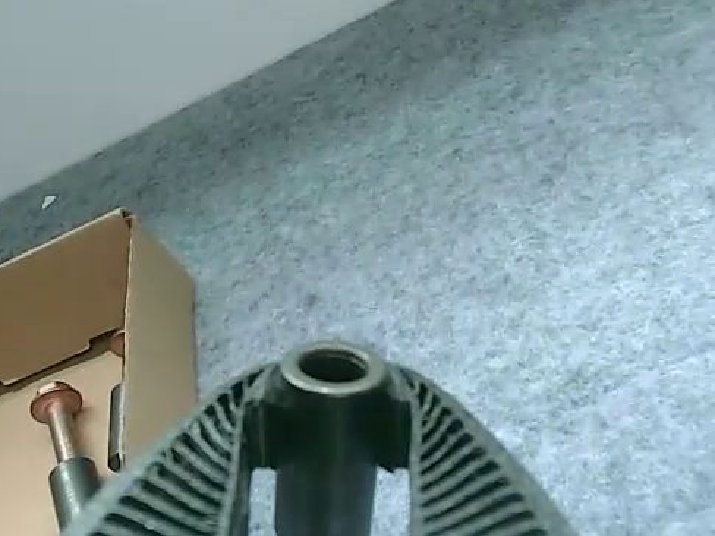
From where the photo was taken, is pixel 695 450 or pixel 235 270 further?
pixel 235 270

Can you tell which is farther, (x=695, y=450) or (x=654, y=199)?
(x=654, y=199)

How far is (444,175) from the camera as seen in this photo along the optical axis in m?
0.31

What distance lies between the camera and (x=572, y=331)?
0.23 metres

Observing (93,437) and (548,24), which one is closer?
(93,437)

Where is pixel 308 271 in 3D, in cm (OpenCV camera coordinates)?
(-2.2, 0.2, 30.3)

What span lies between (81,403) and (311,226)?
0.13 m

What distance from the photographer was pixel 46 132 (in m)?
0.44

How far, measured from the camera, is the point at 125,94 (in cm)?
42.9

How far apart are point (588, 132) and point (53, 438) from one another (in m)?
0.26

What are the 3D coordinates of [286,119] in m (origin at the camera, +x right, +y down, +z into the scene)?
(-0.042, -0.087, 0.388)

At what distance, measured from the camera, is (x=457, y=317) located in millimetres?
256

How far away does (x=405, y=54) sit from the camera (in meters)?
0.38

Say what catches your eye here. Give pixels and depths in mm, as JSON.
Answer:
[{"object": "sleeve", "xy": [323, 454], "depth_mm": 110}]

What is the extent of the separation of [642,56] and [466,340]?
165 millimetres

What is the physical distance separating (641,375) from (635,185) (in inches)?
3.33

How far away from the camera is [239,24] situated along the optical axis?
1.357 feet

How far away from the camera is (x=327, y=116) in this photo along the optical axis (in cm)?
37.2
